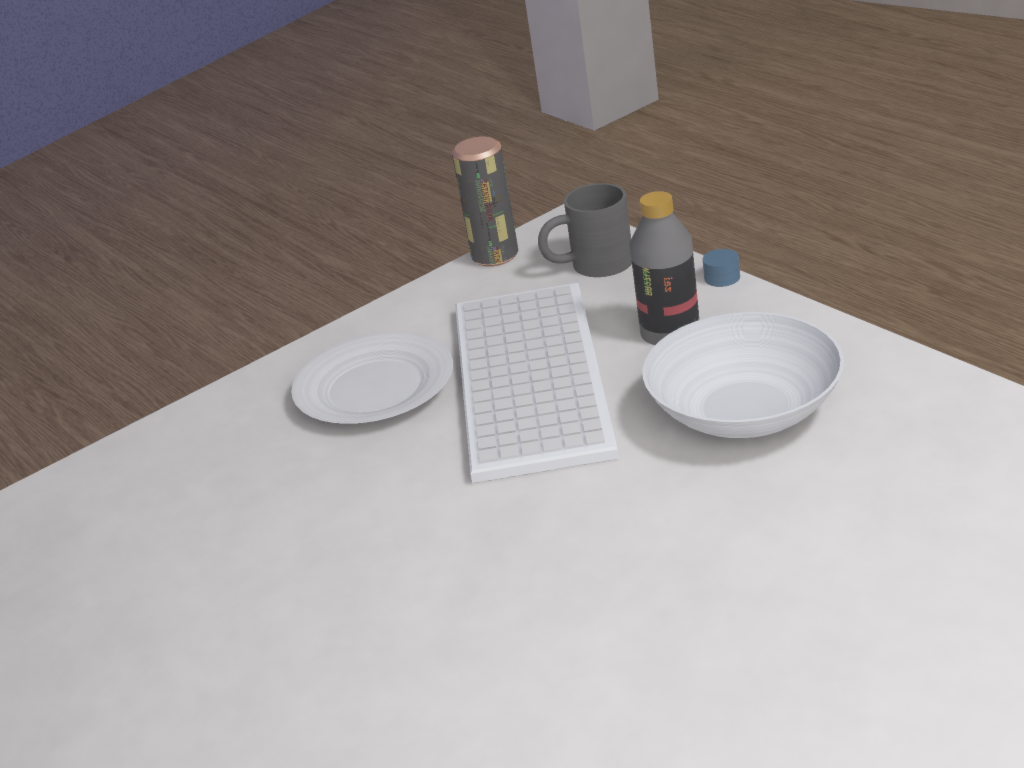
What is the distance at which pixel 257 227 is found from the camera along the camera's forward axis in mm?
3826

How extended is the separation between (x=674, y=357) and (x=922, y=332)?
1723mm

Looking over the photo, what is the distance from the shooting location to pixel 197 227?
3.879 m

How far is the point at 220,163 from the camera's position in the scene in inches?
165.57

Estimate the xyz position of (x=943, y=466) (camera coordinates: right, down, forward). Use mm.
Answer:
(356, 68, 1244)

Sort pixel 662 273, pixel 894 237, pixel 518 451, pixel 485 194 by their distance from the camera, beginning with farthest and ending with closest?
pixel 894 237 → pixel 485 194 → pixel 662 273 → pixel 518 451

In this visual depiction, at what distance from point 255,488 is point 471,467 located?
203 mm

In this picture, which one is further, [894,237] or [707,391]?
[894,237]

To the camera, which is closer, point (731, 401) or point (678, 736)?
point (678, 736)

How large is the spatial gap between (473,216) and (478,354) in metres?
0.211

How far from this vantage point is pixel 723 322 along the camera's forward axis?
140.0 centimetres

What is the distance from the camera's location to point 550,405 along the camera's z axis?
1375 millimetres

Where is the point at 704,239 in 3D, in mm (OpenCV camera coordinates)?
(437, -328, 3422)

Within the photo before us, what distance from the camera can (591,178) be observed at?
12.379 ft

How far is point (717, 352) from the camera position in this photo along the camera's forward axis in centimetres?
139.9

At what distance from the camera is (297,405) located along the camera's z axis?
1442mm

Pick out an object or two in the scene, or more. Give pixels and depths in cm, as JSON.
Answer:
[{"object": "plate", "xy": [372, 377], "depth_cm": 148.6}, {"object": "bottle", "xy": [662, 270], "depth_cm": 141.4}]

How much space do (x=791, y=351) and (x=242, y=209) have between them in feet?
9.051
